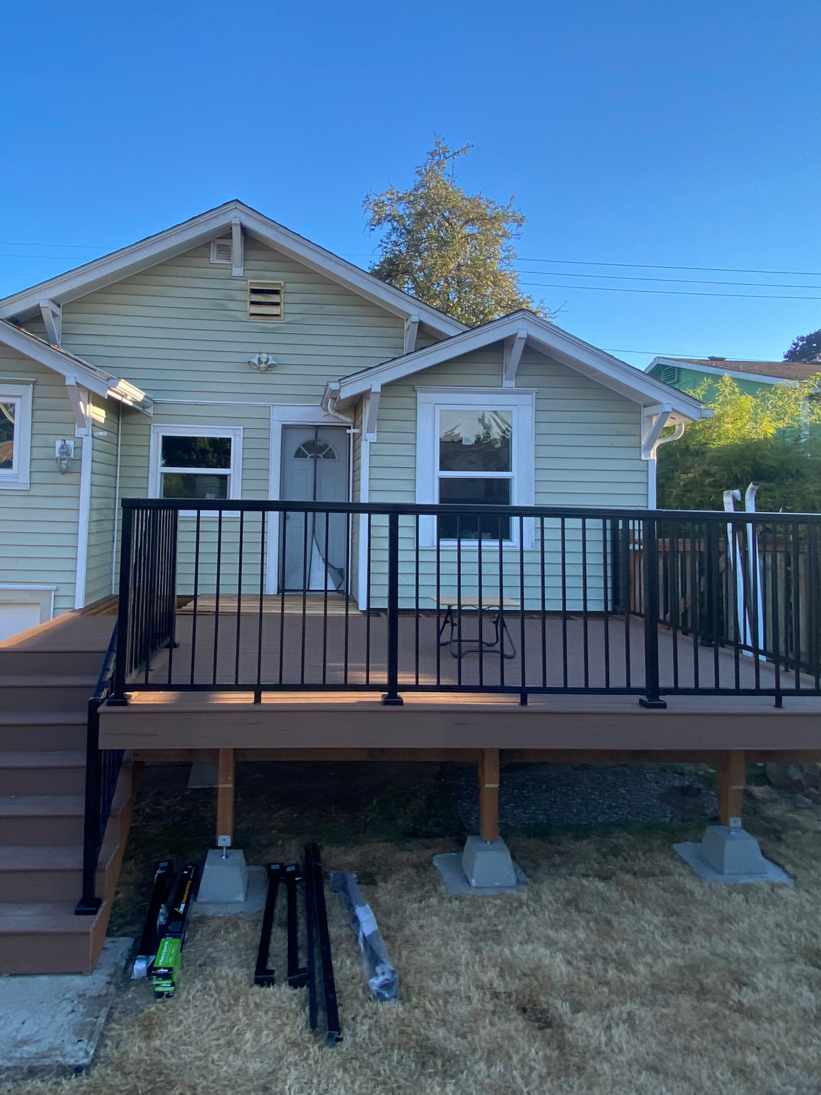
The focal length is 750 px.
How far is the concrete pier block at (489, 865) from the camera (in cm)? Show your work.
Opposite edges: (461, 864), (514, 864)
Physical size: about 29.8 cm
Apparent size = 514 - 461 = 53 px
Distance from the camera = focal length * physical size / apparent size = 750 * 29.8 / 53 = 421.7 cm
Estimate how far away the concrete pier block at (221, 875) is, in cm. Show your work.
Opposite edges: (221, 845), (221, 905)
Physical size: about 31.5 cm
Apparent size = 905 - 845 = 60 px
Distance from the camera = focal length * physical size / apparent size = 750 * 31.5 / 60 = 393.8 cm
